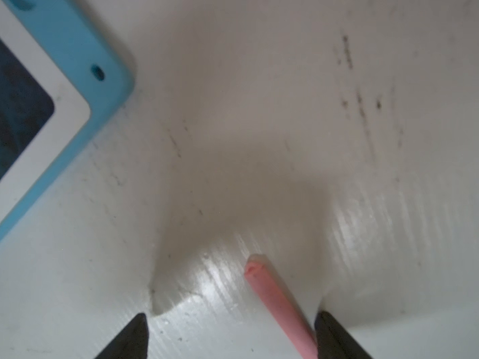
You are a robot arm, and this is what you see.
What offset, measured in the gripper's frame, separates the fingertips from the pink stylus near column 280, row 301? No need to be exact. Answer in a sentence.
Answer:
It's 2 cm right, 1 cm up and 0 cm forward.
